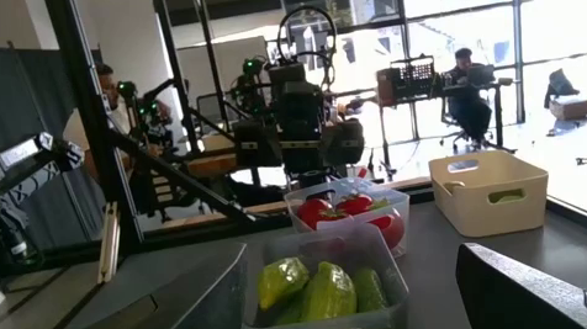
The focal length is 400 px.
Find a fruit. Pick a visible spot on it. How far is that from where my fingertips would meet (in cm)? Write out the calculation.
Where the fingertips would meet: pixel (365, 267), depth ≈ 10.9 cm
Fruit: pixel (284, 275), depth ≈ 39.4 cm
Forward = object depth - fingertip depth = 39.4 - 10.9 = 28.5 cm
Right of the fingertips ≈ -5.2 cm
Down from the fingertips ≈ 5.6 cm
Distance = √(forward² + right² + down²) = √(28.5² + (-5.2)² + 5.6²) = 29.5 cm
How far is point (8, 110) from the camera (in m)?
2.431
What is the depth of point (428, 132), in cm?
346.3
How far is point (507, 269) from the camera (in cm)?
8.6
